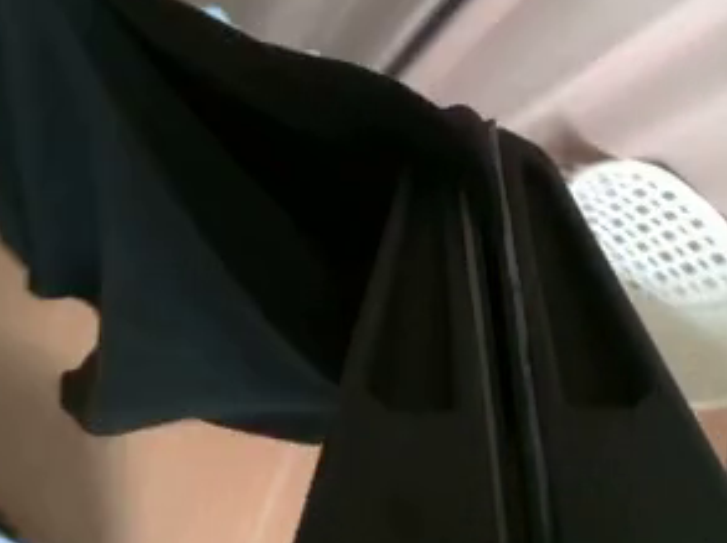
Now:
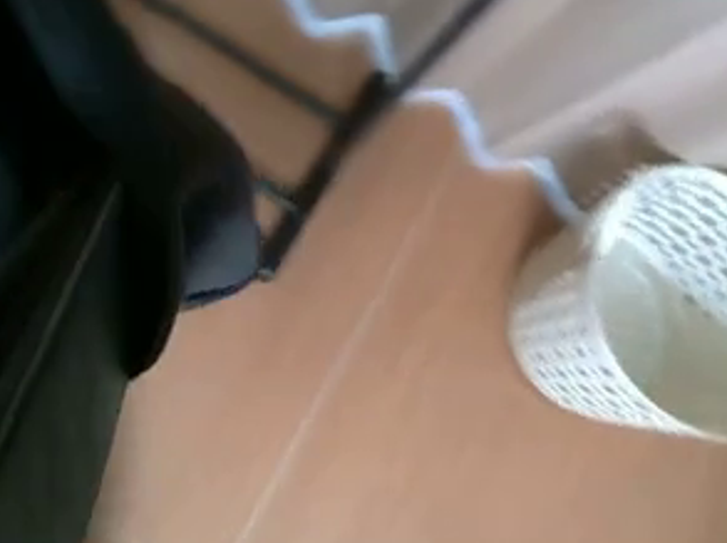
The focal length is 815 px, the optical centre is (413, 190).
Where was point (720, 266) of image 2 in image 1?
[658, 250]
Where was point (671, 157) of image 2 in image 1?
[603, 155]
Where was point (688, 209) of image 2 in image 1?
[624, 201]
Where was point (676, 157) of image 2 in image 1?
[607, 154]
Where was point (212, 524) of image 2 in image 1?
out of view
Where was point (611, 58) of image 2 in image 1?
[542, 70]
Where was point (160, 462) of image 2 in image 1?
[158, 501]
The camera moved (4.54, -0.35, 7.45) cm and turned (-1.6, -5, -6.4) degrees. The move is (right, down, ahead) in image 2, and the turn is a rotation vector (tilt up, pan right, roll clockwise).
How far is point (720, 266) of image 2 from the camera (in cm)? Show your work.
In image 1: (658, 250)
Lens distortion: small
With the camera's turn undone = (658, 250) rotated by (1.6, 5, 6.4) degrees = (730, 260)
Shift in x = 730 − 720 = 10 px
Pixels from centre = 730 − 413 = 317 px
Depth = (focal length × move right − pixels from centre × move ahead) / shift = (815 × 4.54 − 317 × 7.45) / 10 = (3700.1 − 2361.65) / 10 = 1338.45 / 10 = 133.8 cm
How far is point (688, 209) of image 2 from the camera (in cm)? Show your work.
In image 1: (624, 201)
Lens distortion: small
With the camera's turn undone = (624, 201) rotated by (1.6, 5, 6.4) degrees = (700, 206)
Shift in x = 700 − 688 = 12 px
Pixels from centre = 700 − 413 = 287 px
Depth = (focal length × move right − pixels from centre × move ahead) / shift = (815 × 4.54 − 287 × 7.45) / 12 = (3700.1 − 2138.15) / 12 = 1561.95 / 12 = 130.2 cm
